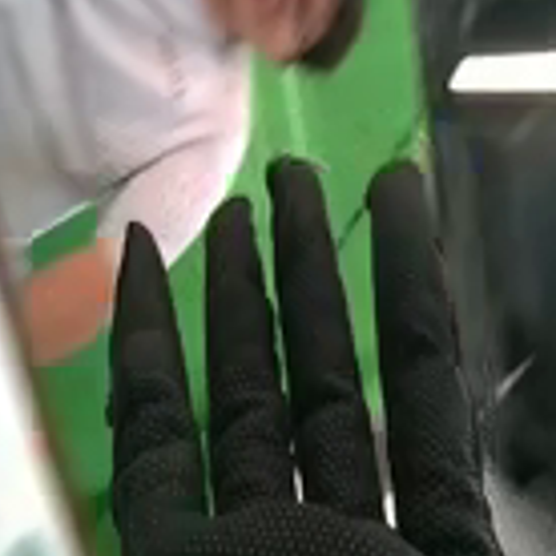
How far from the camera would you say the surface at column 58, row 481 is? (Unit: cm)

47.4 cm.

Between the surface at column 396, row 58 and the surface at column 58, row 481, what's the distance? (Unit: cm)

101.0 cm.

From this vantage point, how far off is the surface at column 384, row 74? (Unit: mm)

1202 mm.

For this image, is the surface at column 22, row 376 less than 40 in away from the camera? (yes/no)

Yes.

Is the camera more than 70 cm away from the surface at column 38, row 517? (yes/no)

No.

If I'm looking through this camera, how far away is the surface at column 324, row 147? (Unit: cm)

120.4 cm.

